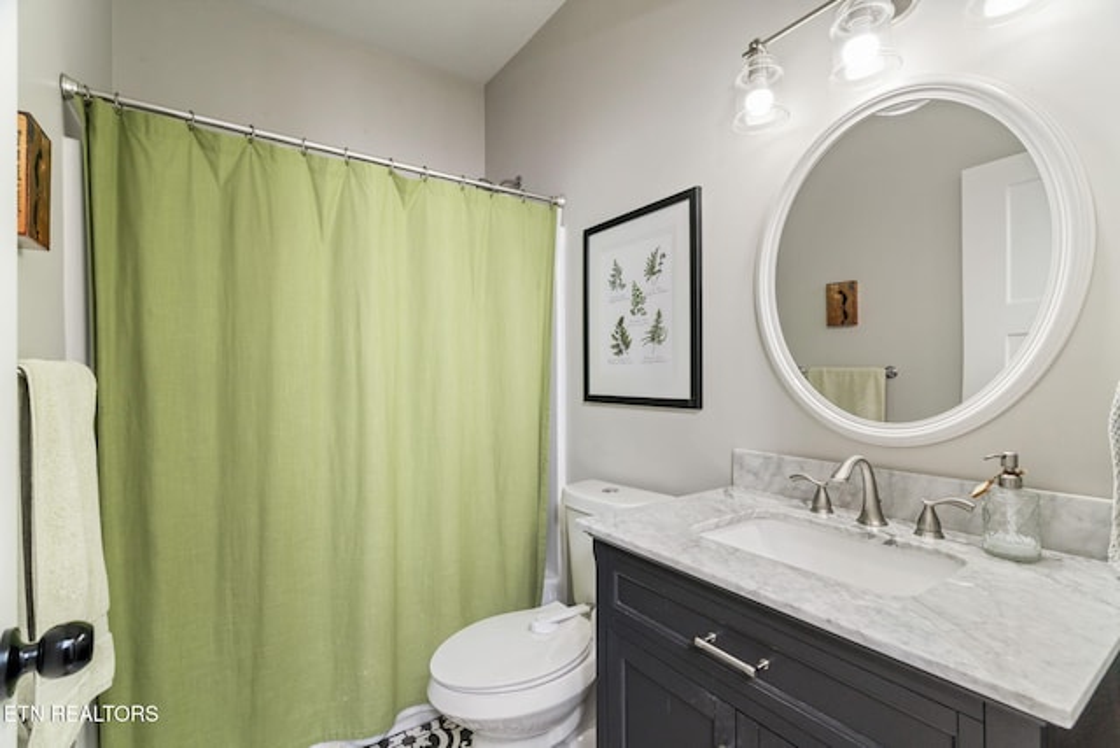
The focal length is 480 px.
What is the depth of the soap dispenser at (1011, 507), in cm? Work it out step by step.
Edges: (1010, 451), (1012, 561)
Real size ≈ 19.7 cm
Size in pixels = √((1012 - 1010)² + (561 - 451)²) = 110 px
Depth = focal length · real size / size in pixels = 480 · 19.7 / 110 = 86.0 cm
